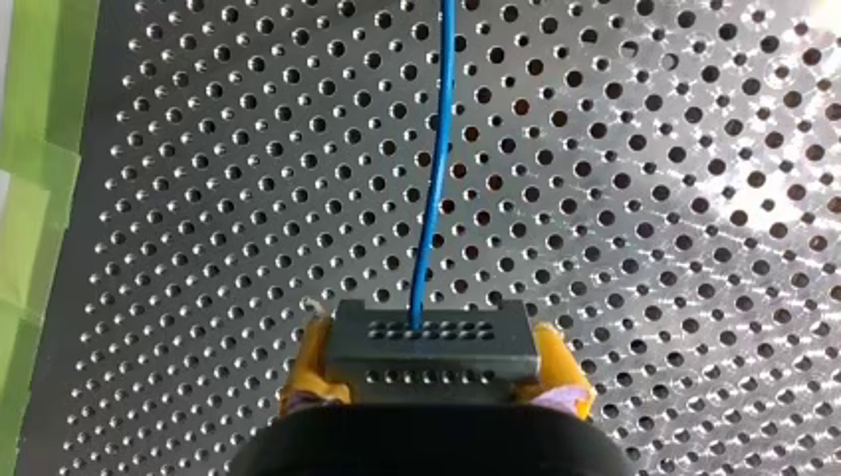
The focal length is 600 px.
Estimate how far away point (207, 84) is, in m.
0.326
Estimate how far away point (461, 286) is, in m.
0.333
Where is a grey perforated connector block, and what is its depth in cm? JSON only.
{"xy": [459, 361], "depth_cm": 11.6}
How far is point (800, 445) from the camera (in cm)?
32.0
